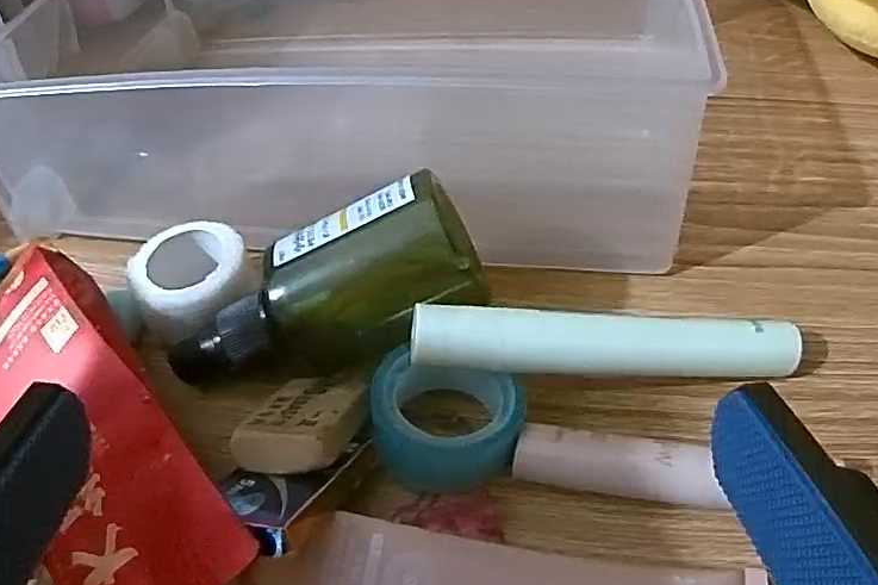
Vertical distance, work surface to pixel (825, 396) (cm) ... 0.0
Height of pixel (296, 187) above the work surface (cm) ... 3.2
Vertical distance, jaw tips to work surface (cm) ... 6.3
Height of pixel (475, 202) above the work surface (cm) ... 2.8
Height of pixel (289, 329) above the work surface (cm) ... 2.6
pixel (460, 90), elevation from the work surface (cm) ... 7.0
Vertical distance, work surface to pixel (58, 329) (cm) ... 3.8
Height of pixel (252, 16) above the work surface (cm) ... 1.7
